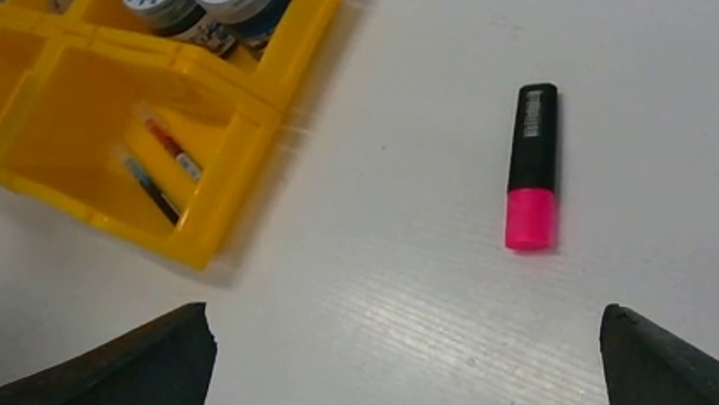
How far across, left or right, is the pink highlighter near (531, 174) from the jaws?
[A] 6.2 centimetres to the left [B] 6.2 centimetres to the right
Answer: [B]
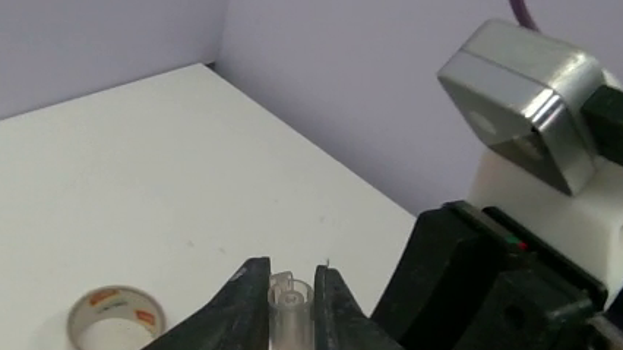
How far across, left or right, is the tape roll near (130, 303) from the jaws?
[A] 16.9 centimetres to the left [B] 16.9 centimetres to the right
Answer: [A]
